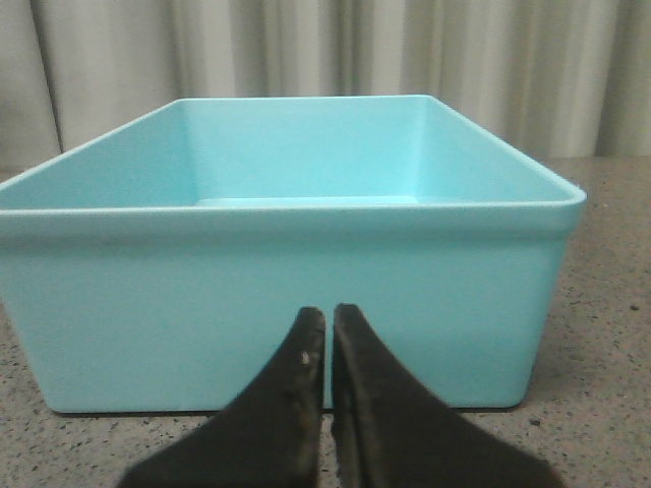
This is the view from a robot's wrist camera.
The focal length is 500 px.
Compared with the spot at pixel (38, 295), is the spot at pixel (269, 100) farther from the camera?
yep
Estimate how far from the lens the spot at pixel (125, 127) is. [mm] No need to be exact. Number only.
343
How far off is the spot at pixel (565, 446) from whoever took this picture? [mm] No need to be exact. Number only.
218
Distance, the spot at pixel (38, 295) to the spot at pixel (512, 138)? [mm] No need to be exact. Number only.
602
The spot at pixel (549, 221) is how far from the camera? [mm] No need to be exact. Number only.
188
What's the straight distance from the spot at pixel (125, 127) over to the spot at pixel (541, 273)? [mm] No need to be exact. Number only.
278
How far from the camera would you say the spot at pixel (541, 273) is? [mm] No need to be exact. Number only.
199
